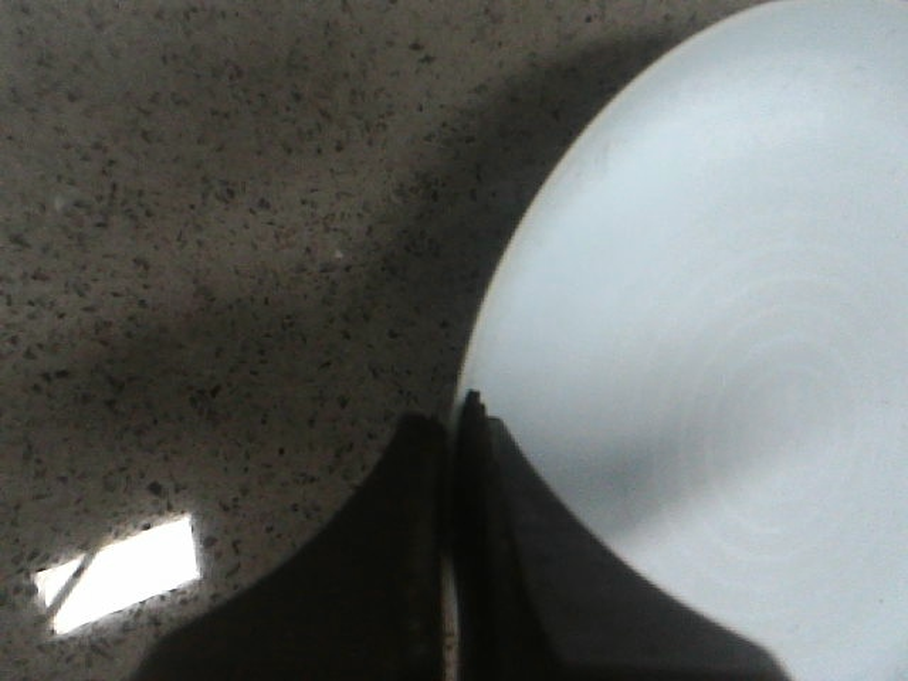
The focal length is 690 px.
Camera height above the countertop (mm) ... 175
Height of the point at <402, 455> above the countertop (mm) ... 72
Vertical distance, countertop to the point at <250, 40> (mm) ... 0
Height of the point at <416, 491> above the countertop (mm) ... 83
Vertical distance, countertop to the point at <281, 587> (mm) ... 104
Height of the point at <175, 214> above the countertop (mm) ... 0
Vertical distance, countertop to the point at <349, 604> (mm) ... 109
